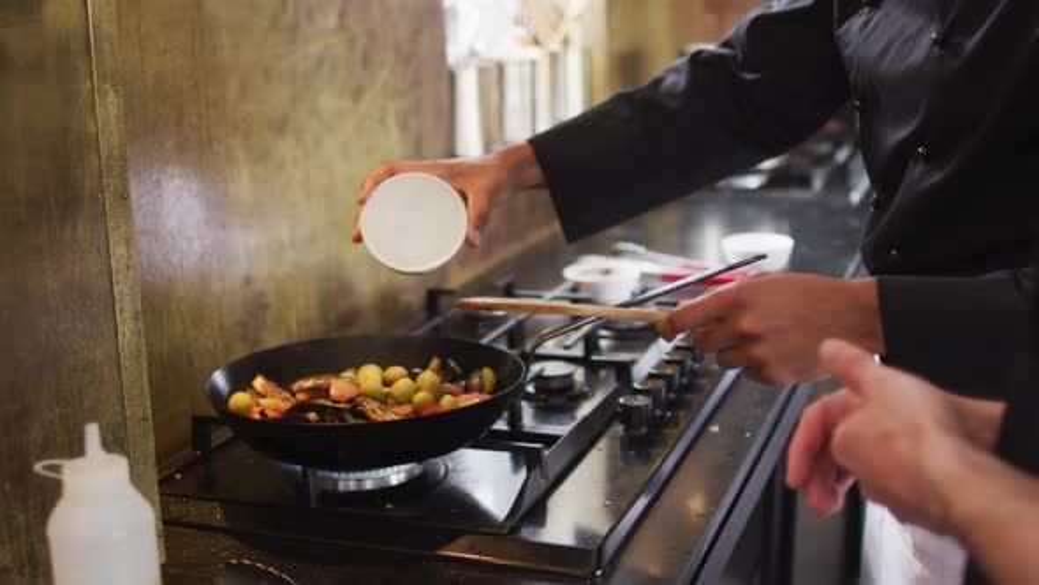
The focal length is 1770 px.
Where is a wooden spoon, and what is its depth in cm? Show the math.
Location: (560, 309)
Opposite edges: (455, 303), (666, 316)
Span in the image = √((666 - 455)² + (316 - 303)²) = 211 px
True span ≈ 19.6 cm
Depth = focal length · true span / span in the image = 1770 · 19.6 / 211 = 164.4 cm
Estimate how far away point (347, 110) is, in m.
2.071
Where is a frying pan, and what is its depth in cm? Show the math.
Location: (365, 434)
Opposite edges: (213, 406), (520, 385)
Span in the image = √((520 - 213)² + (406 - 385)²) = 308 px
True span ≈ 26.7 cm
Depth = focal length · true span / span in the image = 1770 · 26.7 / 308 = 153.4 cm
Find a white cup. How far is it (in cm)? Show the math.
Location: (604, 279)
Opposite edges: (564, 275), (638, 282)
Span in the image = √((638 - 564)² + (282 - 275)²) = 74 px
True span ≈ 9.3 cm
Depth = focal length · true span / span in the image = 1770 · 9.3 / 74 = 222.4 cm
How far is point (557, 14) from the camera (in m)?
2.783
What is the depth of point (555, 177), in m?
1.889
